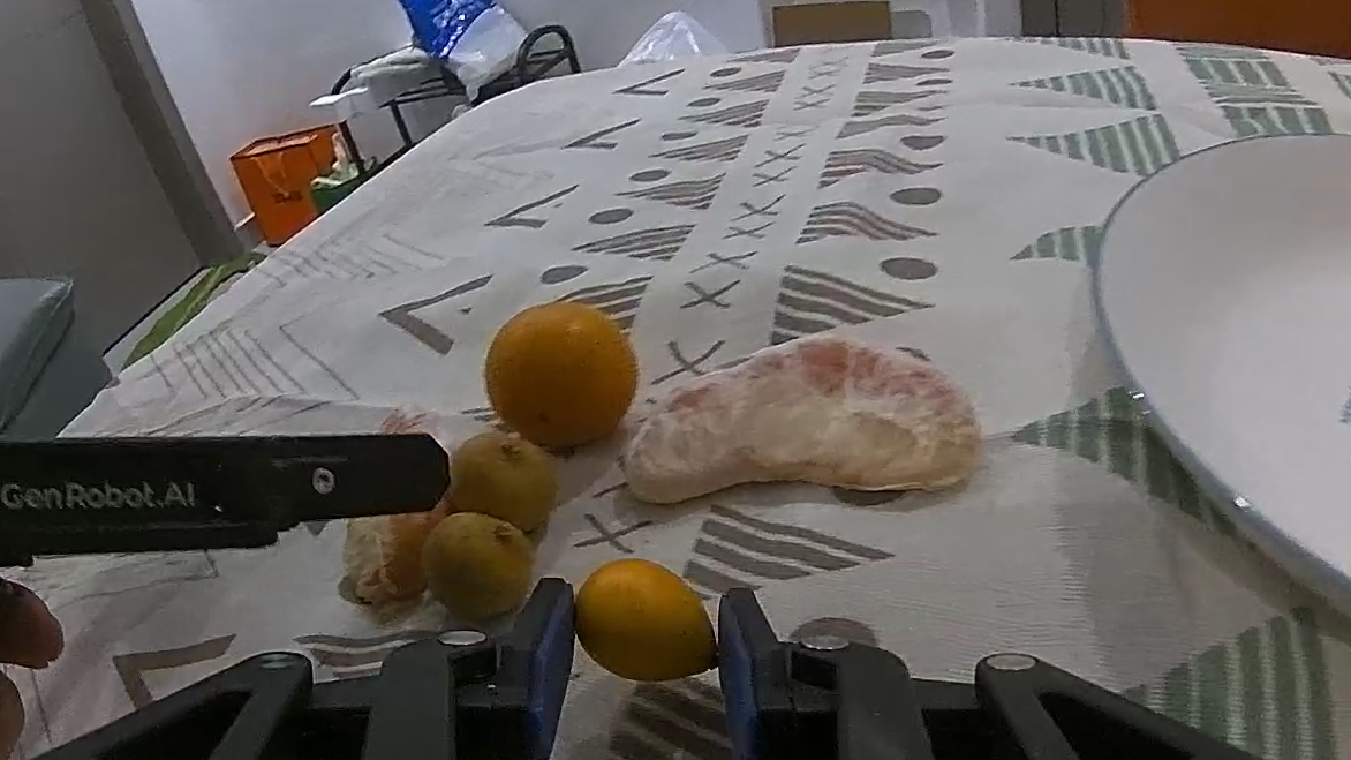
Input: Please work out how wide the whole orange is.
A) 4.3 cm
B) 2.5 cm
Output: A)
Input: Between the small orange kumquat and the plate, what's closest to the camera?
A) the plate
B) the small orange kumquat
Output: B)
Input: If I'm looking through this camera, how far away is the whole orange?
A) 22.8 cm
B) 12.0 cm
C) 3.3 cm
D) 6.3 cm
Output: A)
